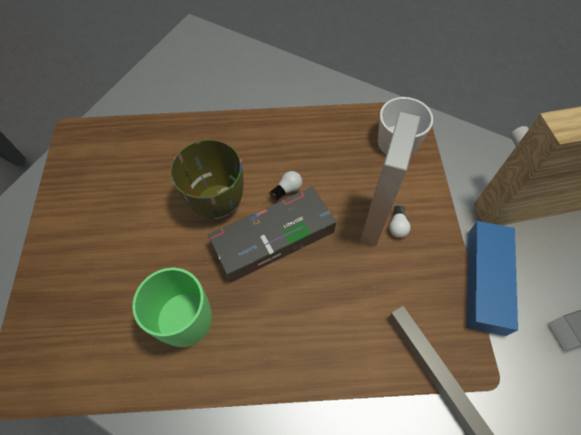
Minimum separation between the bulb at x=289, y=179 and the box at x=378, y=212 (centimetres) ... 8 cm
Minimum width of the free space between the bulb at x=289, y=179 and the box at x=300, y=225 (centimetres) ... 1 cm
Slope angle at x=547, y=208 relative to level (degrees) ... 90 degrees
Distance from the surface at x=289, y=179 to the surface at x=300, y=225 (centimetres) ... 6 cm
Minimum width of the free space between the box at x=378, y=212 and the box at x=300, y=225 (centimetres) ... 3 cm
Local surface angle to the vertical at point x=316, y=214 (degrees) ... 90 degrees
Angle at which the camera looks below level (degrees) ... 62 degrees
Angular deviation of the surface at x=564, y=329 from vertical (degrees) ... 0 degrees
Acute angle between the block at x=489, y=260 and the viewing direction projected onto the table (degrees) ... 14 degrees
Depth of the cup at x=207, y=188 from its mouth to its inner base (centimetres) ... 7 cm
